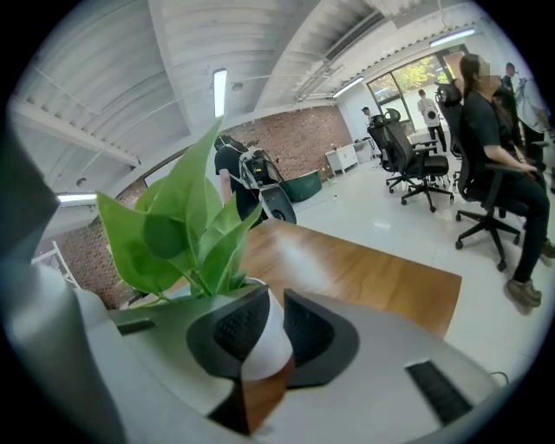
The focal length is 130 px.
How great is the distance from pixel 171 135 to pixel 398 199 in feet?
15.499

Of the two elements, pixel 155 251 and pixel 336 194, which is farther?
pixel 336 194

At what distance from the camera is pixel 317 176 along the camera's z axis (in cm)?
352.1

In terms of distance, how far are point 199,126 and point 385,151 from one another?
391.0cm

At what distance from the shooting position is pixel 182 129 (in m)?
2.377

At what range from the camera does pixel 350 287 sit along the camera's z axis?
15.7 centimetres

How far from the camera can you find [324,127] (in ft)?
13.253

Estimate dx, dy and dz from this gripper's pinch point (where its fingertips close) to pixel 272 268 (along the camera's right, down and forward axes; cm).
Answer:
(-0.2, 5.0, 17.2)

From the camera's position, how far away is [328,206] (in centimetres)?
246.6

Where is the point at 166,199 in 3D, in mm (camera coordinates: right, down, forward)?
(-92, -19, 91)

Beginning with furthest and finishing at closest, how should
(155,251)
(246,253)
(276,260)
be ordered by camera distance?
(246,253)
(276,260)
(155,251)

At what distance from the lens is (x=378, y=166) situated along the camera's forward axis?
3.062 metres

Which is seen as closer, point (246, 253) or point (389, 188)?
point (246, 253)

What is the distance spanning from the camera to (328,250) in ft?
0.812

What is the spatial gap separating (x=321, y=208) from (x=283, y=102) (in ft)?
12.032

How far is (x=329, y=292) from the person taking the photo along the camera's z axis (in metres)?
0.167

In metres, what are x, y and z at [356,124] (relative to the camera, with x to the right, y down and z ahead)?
(3.024, -3.667, 3.853)

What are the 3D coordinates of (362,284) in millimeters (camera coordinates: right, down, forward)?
(117, 87, 151)

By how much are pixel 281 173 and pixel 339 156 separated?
82.47 inches

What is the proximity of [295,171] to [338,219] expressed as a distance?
7.982 feet

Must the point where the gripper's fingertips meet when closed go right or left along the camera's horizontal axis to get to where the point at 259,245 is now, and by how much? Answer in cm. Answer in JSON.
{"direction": "left", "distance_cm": 4.6}

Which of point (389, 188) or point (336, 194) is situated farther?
point (336, 194)

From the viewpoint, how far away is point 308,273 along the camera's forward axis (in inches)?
8.65

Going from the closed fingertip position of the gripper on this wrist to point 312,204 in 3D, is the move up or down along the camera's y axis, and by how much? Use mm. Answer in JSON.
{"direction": "up", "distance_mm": 447}

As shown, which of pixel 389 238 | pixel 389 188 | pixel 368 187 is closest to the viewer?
pixel 389 238

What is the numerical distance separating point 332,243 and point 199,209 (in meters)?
0.246

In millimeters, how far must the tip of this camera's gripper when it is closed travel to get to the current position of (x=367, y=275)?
148
